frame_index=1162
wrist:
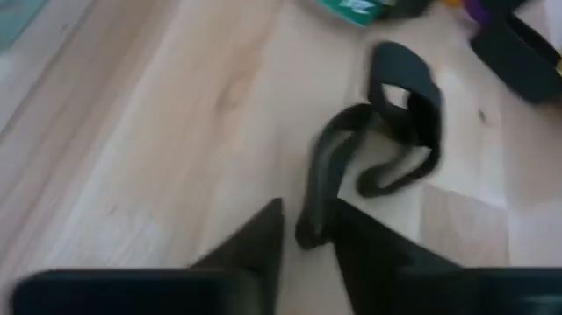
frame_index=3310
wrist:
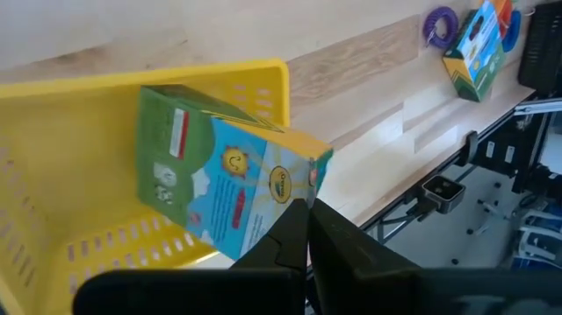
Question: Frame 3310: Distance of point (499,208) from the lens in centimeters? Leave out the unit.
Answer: 309.1

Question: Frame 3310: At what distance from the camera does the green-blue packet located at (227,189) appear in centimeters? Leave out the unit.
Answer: 13.4

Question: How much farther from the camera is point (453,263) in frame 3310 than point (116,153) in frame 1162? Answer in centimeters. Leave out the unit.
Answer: 323.4

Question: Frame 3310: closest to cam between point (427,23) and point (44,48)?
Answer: point (44,48)

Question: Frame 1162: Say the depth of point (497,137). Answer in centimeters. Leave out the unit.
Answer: 14.9

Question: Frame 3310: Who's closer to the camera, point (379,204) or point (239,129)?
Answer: point (239,129)

